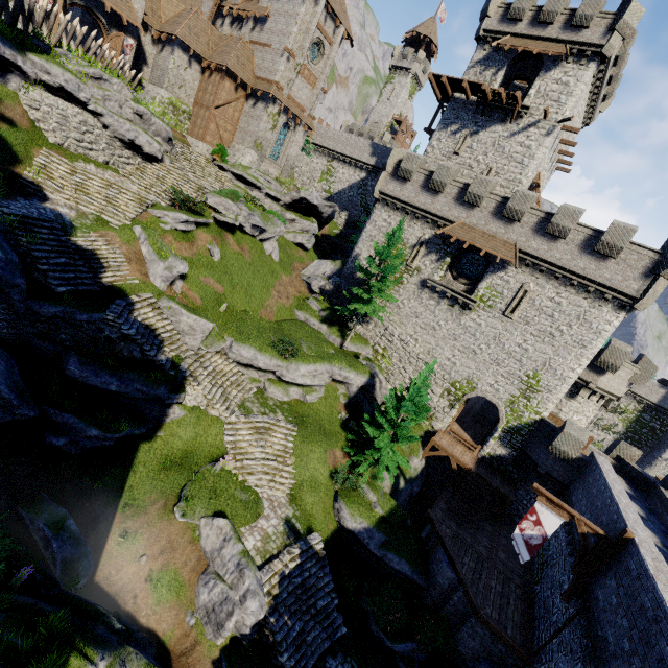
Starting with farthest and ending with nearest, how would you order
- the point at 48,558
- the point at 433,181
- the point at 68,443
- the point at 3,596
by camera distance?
the point at 433,181 → the point at 68,443 → the point at 48,558 → the point at 3,596

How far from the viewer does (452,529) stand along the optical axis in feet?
63.6

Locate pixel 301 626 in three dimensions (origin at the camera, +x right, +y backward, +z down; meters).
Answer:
(-1.33, -13.54, 11.87)

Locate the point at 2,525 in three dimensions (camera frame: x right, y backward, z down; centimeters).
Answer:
(-1085, -1094, 627)

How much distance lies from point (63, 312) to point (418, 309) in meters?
22.7

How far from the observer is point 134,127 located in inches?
867

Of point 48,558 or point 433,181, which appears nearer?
point 48,558

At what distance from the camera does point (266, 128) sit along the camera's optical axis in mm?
31953

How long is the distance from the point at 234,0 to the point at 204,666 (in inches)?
1949

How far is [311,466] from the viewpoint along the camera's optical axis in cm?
1895

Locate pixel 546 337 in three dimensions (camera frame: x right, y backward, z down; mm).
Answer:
(14527, -22844, 250)

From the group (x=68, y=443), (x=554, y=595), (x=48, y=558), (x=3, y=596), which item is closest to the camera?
(x=3, y=596)

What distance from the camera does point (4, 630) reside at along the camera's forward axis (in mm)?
8414

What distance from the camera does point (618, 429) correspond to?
1900 inches

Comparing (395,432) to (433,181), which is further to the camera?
(433,181)

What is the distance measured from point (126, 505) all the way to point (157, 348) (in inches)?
275

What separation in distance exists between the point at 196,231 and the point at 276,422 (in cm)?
1385

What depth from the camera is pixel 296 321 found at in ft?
88.3

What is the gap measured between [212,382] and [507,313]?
2036 cm

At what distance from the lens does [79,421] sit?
1402 cm

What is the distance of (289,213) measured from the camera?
111ft

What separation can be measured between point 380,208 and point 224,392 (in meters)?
20.2

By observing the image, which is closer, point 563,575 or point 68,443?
point 68,443
